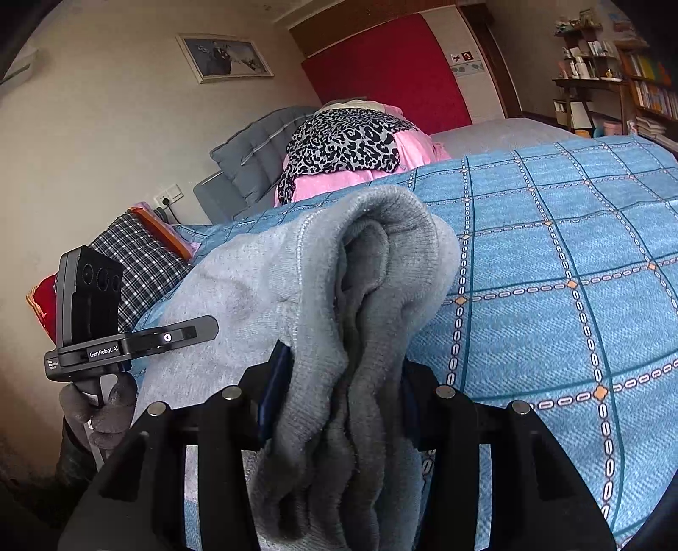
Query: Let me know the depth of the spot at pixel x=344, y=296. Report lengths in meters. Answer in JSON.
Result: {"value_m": 0.105}
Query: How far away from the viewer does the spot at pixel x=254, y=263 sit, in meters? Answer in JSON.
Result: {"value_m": 0.162}
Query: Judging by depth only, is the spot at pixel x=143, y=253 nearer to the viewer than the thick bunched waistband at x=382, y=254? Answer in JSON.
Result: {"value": false}
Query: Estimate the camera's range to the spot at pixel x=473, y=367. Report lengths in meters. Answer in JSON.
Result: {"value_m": 0.189}
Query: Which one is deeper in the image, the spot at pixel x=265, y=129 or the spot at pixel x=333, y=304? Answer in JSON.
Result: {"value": "spot at pixel x=265, y=129"}
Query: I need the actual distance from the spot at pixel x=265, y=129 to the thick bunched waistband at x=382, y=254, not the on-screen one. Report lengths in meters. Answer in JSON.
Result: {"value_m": 1.883}
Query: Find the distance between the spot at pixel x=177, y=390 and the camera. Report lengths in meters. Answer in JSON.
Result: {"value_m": 0.145}
